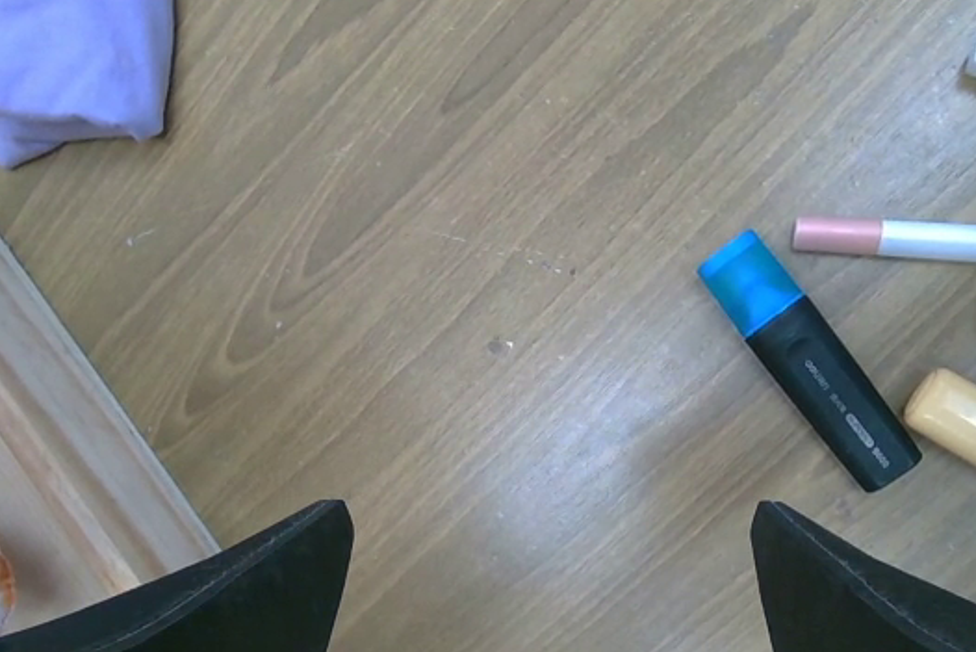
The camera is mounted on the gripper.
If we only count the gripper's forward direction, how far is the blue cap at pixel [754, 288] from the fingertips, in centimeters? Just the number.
12.7
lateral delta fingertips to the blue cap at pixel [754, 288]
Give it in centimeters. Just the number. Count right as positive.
7.0
